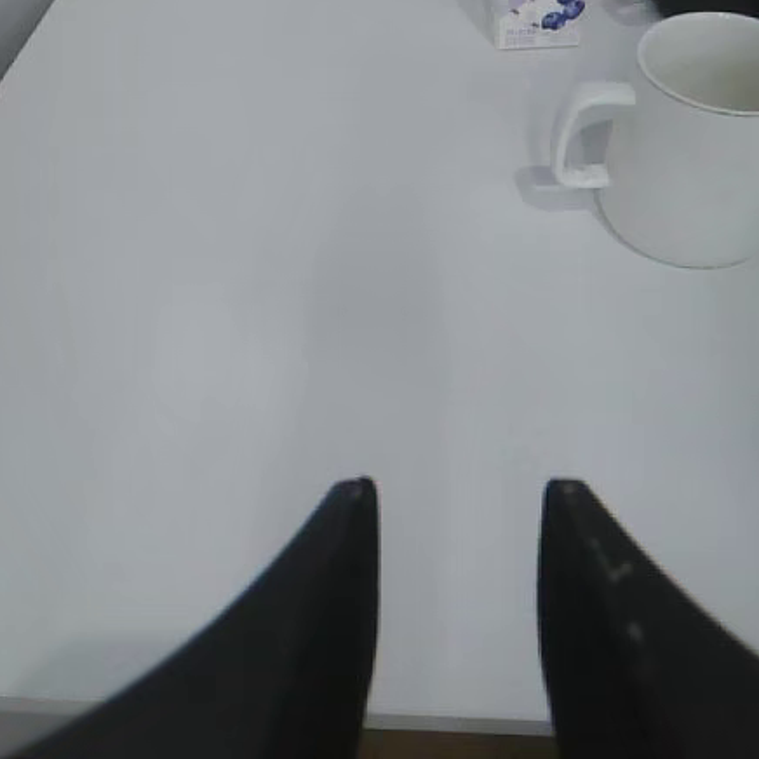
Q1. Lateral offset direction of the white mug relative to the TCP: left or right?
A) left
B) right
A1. B

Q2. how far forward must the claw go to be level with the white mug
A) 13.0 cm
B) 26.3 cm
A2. B

